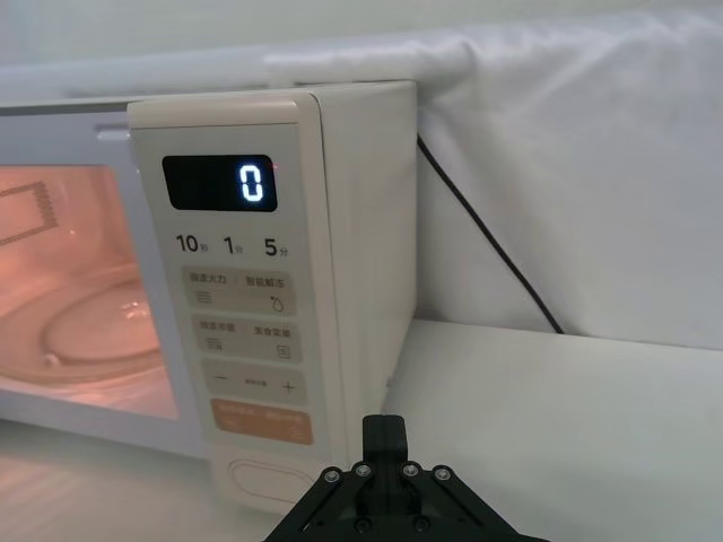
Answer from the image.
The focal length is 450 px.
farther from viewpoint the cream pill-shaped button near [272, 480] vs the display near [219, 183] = cream pill-shaped button
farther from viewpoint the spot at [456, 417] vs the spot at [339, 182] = spot at [456, 417]
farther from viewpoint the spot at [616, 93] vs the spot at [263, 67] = spot at [263, 67]
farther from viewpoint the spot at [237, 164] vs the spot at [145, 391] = spot at [145, 391]
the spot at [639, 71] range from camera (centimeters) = 35.5
